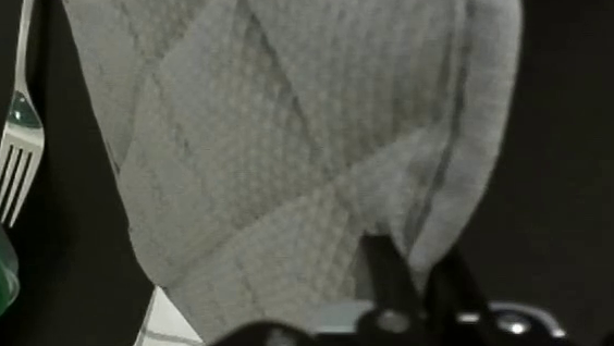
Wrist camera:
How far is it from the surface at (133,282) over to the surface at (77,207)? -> 49 millimeters
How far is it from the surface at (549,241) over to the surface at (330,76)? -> 210 millimeters
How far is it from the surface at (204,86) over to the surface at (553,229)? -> 201 millimeters
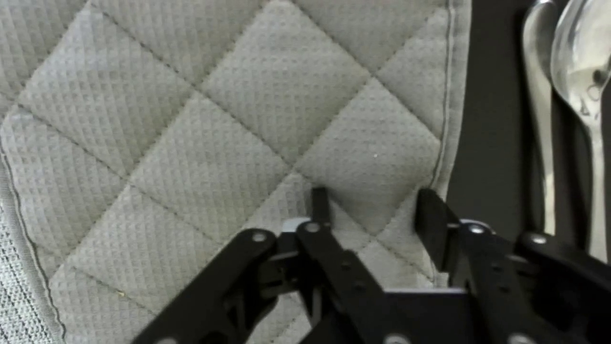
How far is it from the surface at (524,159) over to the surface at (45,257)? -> 235 millimeters
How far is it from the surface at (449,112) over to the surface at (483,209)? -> 57 millimeters
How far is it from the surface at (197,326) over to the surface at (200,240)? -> 91 millimeters
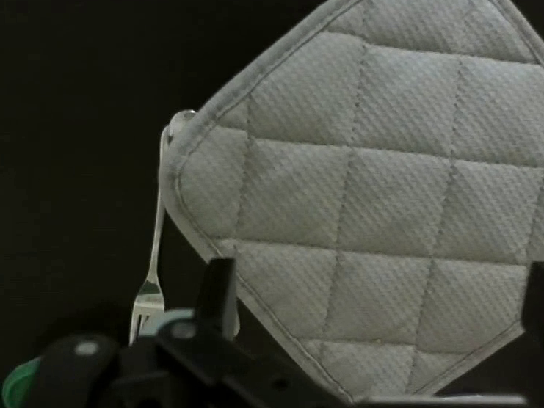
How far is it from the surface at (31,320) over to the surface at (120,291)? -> 70 millimeters
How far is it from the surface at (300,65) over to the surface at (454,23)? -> 81 millimeters
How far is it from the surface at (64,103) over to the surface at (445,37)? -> 249 millimeters
